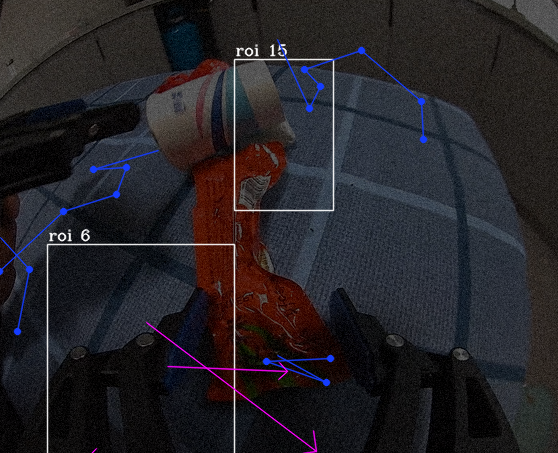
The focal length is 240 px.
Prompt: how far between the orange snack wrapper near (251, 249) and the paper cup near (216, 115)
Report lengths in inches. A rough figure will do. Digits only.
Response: 4

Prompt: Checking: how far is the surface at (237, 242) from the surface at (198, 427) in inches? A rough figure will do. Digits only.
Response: 4

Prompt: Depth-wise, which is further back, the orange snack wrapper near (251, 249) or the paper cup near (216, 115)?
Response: paper cup

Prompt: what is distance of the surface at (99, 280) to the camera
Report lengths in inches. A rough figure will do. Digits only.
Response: 5

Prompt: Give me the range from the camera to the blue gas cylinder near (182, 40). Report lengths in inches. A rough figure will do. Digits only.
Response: 49

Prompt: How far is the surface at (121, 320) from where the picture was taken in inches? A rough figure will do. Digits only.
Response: 5

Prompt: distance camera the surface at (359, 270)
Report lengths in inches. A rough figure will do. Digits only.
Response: 5

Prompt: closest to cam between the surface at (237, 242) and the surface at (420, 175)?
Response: surface at (237, 242)

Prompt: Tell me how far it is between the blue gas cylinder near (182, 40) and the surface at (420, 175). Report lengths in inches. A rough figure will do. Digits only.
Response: 73

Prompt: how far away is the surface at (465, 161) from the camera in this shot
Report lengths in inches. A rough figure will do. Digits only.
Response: 7

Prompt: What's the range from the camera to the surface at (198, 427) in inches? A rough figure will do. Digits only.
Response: 3

